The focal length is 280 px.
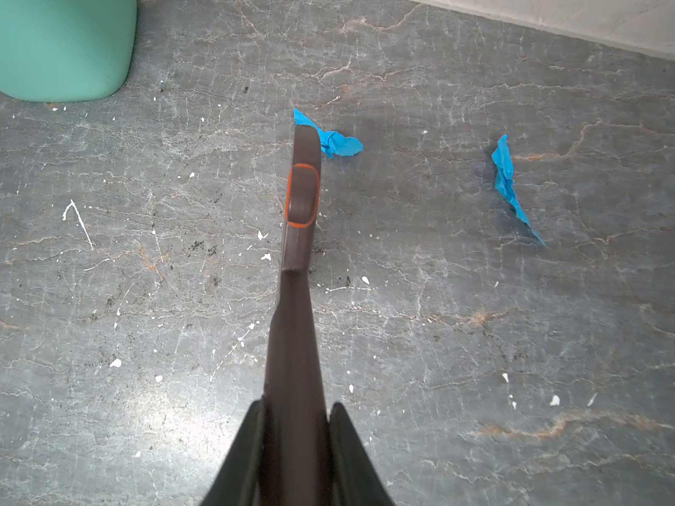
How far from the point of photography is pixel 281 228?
1.040ft

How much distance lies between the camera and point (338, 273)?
0.313 meters

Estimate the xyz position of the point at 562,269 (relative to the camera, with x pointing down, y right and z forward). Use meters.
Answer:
(0.016, 0.228, 0.330)

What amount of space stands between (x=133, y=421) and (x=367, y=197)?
34.0 cm

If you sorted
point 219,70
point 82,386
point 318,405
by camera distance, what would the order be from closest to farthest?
point 318,405 → point 82,386 → point 219,70

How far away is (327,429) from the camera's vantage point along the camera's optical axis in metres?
0.082

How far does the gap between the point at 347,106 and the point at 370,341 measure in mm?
258

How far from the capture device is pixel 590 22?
0.383 meters

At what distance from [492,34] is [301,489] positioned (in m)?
0.474

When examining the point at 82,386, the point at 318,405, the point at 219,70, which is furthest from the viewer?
the point at 219,70

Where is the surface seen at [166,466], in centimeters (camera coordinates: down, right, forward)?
(20.5, -17.5, 26.6)

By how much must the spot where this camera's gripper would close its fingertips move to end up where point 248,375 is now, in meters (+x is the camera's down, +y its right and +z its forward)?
(0.070, -0.080, 0.194)

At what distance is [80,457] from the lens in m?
0.260

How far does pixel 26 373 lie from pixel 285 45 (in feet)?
1.569

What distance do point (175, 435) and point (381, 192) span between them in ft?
1.081

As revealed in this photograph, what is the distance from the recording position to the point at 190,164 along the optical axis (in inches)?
12.71

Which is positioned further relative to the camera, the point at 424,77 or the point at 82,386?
the point at 424,77

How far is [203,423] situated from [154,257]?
17.8cm

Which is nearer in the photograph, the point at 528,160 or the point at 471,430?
the point at 471,430

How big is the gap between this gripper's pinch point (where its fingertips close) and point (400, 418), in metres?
0.236

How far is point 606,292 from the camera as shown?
329mm

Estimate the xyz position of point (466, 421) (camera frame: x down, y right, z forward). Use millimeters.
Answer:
(154, 123, 296)

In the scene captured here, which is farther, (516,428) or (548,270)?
(548,270)

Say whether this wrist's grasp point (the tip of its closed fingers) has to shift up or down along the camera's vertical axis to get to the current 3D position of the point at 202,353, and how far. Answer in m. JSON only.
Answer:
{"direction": "down", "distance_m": 0.051}

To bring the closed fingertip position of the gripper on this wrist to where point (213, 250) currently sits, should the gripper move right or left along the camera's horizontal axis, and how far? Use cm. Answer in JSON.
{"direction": "left", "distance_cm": 12.8}

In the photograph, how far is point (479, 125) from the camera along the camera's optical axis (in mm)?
354

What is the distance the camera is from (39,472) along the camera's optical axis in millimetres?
254
